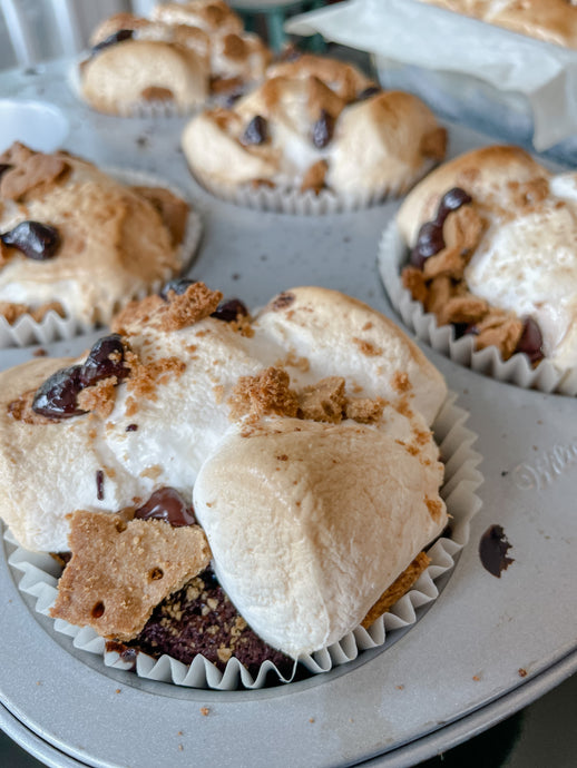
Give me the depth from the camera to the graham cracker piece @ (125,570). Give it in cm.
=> Its depth is about 15.4 cm.
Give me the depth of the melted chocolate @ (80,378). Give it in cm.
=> Its depth is about 16.4 cm.
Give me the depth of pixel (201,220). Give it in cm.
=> Its depth is about 24.4 cm.
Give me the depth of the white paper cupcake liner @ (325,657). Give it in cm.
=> Its depth is about 15.3 cm.
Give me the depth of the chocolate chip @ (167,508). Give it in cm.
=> Its depth is about 15.7 cm.
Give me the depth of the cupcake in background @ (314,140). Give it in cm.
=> Its depth is about 23.8 cm.
